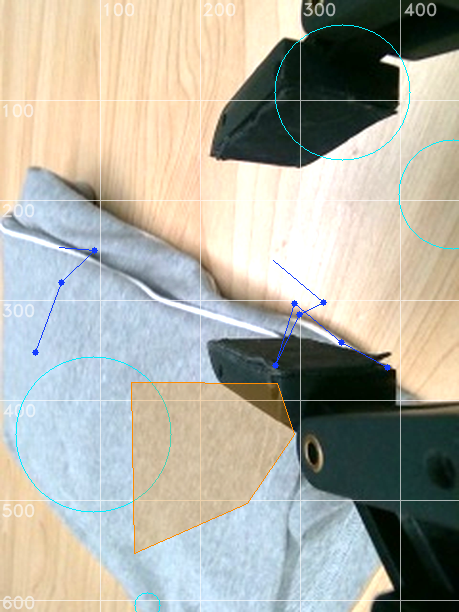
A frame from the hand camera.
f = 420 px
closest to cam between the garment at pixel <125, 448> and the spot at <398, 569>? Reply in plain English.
The nearer one is the spot at <398, 569>.
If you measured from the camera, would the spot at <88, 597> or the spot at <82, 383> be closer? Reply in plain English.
the spot at <82, 383>
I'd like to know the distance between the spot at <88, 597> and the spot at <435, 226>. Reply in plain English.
Around 39 cm.
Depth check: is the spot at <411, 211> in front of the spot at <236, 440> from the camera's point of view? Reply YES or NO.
YES
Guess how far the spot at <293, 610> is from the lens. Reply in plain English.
It's roughly 22 cm from the lens.
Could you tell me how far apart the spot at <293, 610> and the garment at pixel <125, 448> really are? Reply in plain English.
It comes to 12 cm.
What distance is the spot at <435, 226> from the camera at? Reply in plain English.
The camera is 14 cm from the spot at <435, 226>.
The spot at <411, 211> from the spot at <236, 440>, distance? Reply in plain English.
About 13 cm, straight-line.
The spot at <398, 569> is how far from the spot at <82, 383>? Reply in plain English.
Best guess: 20 cm.
